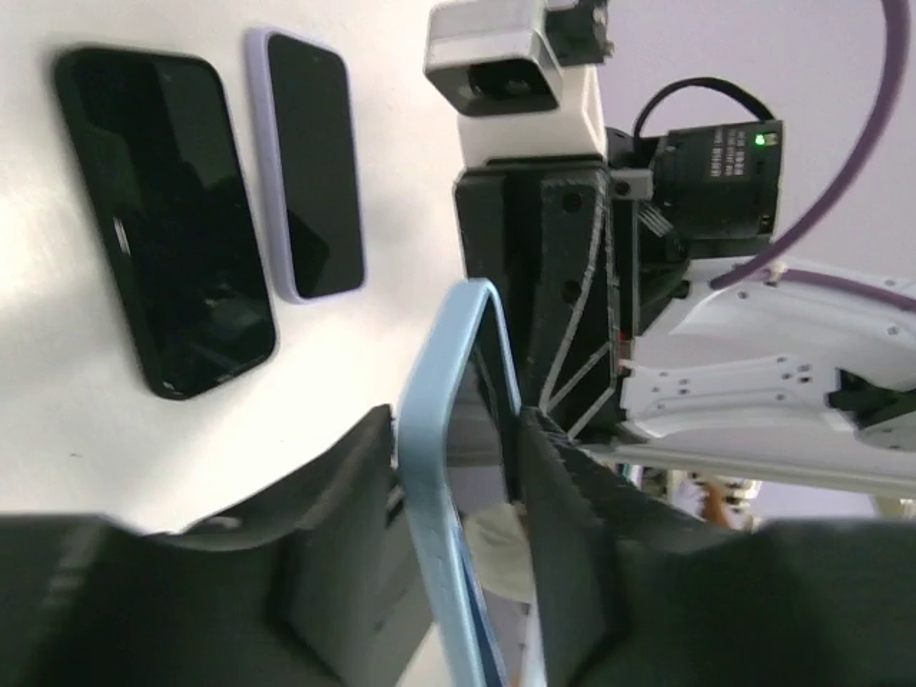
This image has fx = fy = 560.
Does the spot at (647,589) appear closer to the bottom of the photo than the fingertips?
Yes.
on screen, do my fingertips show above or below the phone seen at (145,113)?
Below.
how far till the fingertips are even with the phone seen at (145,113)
14.5 centimetres.
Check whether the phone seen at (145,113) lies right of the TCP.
No.
